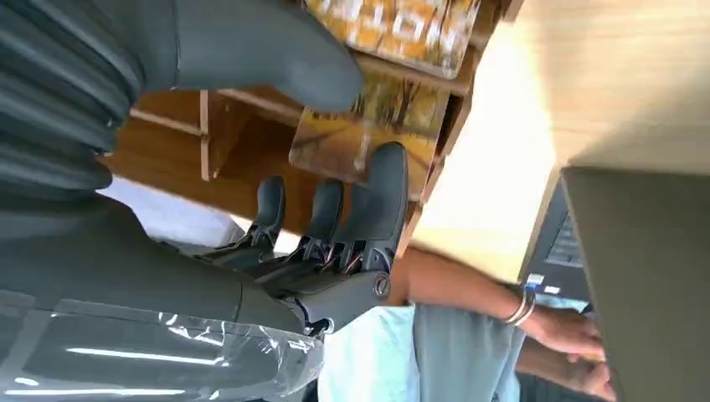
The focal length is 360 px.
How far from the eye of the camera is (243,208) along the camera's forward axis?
193mm

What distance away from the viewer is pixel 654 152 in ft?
0.829

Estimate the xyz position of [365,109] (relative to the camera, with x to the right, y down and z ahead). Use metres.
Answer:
(0.004, -0.039, 0.149)

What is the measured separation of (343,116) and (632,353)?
146 mm

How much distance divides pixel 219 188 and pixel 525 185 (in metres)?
0.255

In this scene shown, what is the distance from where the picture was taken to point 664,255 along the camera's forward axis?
0.187 m

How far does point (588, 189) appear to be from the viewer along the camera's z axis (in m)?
0.251

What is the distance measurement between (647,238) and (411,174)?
15.3 centimetres

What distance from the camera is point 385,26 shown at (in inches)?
4.49

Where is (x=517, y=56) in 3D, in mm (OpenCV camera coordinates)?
(99, -91, 222)

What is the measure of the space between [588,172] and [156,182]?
0.296 meters

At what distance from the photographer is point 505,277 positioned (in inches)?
18.96

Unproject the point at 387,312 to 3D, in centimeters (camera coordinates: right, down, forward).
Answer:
(3.5, 11.9, 39.6)

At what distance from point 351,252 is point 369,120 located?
0.177 ft

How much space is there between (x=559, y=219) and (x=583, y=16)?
0.621 ft

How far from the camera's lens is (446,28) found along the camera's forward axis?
0.112m

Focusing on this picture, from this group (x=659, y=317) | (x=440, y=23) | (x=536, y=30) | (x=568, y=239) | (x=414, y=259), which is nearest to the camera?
(x=440, y=23)

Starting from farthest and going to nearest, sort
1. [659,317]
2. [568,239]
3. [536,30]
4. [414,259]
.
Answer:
[414,259]
[568,239]
[536,30]
[659,317]

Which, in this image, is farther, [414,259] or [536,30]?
[414,259]

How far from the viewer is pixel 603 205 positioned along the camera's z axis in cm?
23.1

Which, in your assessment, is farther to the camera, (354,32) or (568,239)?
(568,239)

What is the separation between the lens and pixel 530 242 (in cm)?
38.9

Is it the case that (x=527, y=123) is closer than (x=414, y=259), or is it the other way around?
(x=527, y=123)
